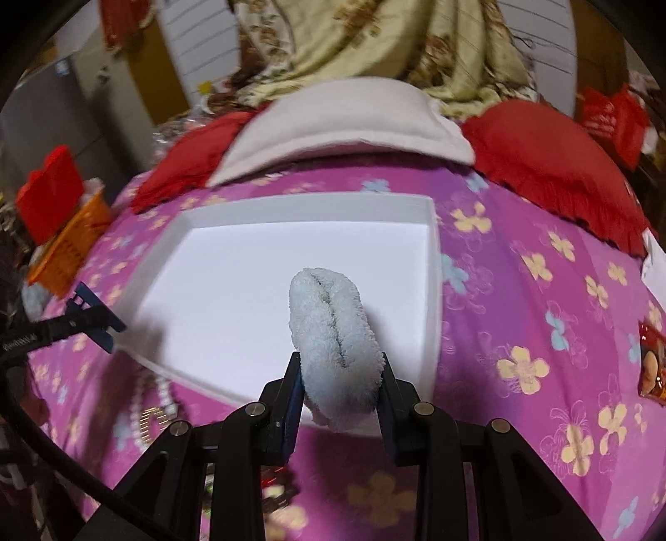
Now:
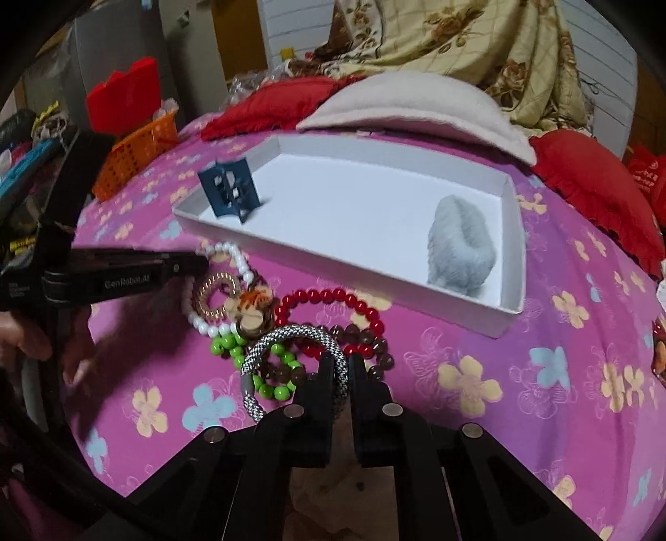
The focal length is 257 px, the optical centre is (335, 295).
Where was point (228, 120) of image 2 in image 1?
[149, 188]
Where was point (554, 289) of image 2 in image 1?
[500, 350]
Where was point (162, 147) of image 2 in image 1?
[99, 230]
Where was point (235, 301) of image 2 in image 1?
hidden
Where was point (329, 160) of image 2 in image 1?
[236, 229]
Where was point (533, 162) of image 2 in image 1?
[469, 159]
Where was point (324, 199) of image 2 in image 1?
[228, 293]
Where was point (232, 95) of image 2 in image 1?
[158, 149]
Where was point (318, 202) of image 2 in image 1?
[222, 300]
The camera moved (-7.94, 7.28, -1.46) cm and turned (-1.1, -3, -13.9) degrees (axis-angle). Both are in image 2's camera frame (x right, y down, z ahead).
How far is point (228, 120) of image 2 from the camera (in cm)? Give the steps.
Match in image 1: (149, 188)
Lens distortion: too large to triangulate
Depth ≈ 49.2 cm
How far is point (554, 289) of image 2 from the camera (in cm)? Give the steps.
Match in image 1: (500, 350)
Lens distortion: too large to triangulate
Depth ≈ 16.9 cm
